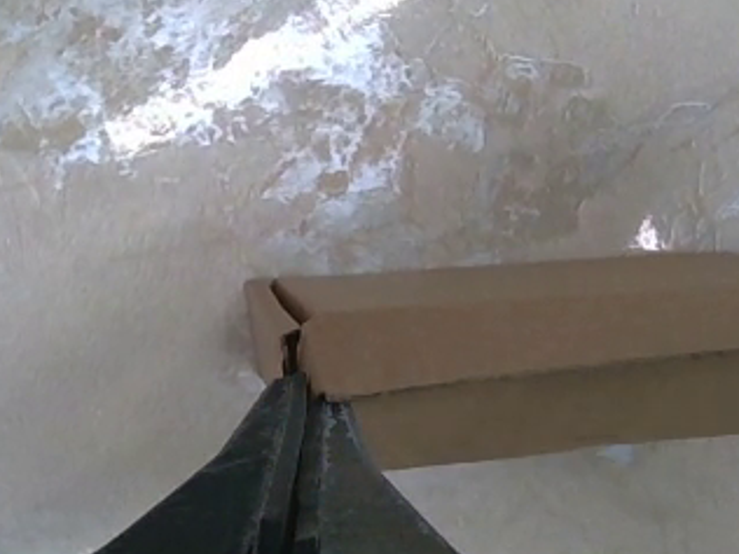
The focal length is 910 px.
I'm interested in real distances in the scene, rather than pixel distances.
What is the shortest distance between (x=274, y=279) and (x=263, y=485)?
0.14 metres

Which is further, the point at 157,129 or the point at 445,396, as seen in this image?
the point at 157,129

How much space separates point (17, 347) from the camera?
0.732 ft

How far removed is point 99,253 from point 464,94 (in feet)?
0.34

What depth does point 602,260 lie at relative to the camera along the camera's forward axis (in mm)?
251

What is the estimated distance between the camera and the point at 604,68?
25.0cm

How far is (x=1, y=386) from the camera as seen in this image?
0.731 feet

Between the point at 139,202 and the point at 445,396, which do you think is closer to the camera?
the point at 445,396

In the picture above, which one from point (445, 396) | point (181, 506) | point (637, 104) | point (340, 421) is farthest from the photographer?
point (637, 104)

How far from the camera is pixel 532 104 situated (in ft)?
0.81

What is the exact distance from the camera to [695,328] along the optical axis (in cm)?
15.0

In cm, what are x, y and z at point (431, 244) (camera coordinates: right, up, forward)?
(1.6, 0.9, 24.3)

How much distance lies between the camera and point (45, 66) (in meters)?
0.22

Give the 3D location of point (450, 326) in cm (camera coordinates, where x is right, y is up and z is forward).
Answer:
(1.3, -0.8, 14.7)

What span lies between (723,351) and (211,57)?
143 millimetres

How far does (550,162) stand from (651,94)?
35 mm

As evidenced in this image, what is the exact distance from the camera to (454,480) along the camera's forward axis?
248 mm

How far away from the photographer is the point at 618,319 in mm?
151

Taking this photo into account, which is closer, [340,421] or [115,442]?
[340,421]

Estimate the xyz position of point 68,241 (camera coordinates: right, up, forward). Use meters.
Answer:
(-0.074, 0.009, 0.224)

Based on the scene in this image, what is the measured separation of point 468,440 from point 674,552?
5.42 inches

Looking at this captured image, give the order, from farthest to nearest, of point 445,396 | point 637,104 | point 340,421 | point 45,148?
point 637,104
point 45,148
point 445,396
point 340,421

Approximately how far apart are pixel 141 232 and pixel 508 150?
0.325ft
